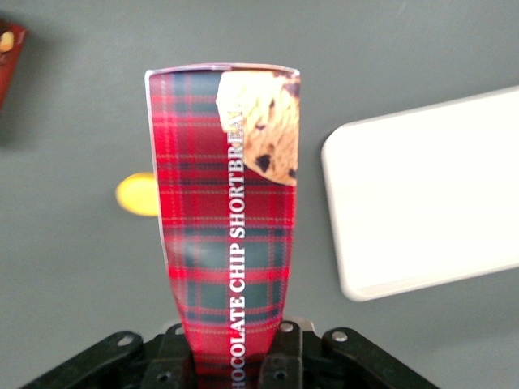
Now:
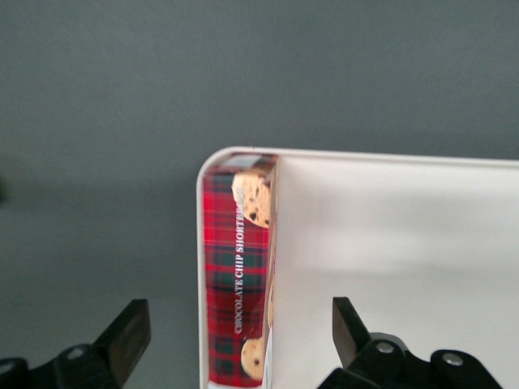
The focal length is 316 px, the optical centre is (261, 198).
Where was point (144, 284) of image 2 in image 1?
[316, 214]
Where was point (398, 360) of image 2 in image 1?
on the gripper
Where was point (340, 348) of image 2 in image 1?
on the gripper
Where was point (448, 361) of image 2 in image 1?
on the gripper
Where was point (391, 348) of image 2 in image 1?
on the gripper
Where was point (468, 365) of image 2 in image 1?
on the gripper
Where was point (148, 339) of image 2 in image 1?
on the gripper
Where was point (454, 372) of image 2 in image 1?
on the gripper
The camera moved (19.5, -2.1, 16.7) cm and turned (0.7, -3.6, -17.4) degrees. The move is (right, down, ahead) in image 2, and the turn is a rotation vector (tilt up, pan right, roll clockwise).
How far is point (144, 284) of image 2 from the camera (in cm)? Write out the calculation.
Same point in image 1: (316, 214)
Lens distortion: small
With the camera's turn undone = (316, 214) rotated by (-0.7, 3.6, 17.4) degrees = (328, 237)
Parallax in x = 328 - 144 = 184 px
Pixels from centre = 328 - 261 = 67 px
Depth = (focal length × move right - pixels from centre × move ahead) / parallax = (316 × 19.5 - 67 × 16.7) / 184 = (6162 - 1118.9) / 184 = 5043.1 / 184 = 27.4 cm
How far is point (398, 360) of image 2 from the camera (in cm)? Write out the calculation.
Same point in image 1: it moves with the camera, so can't triangulate
Depth ≈ 9.7 cm
